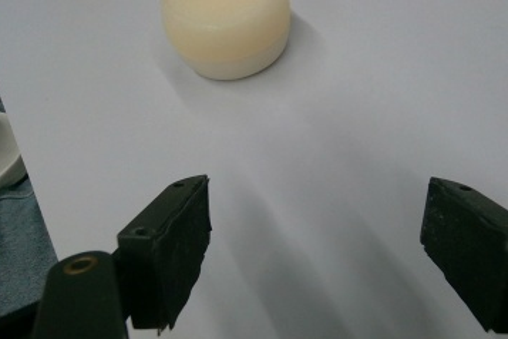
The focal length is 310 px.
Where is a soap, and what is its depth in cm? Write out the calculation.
Location: (228, 32)
Opposite edges: (170, 40), (286, 40)
Apparent span = 286 − 170 = 116 px
Physical span ≈ 5.9 cm
Distance = focal length × physical span / apparent span = 310 × 5.9 / 116 = 15.8 cm
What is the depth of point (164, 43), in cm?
18.8
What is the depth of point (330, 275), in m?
0.120
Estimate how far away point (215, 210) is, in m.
0.137
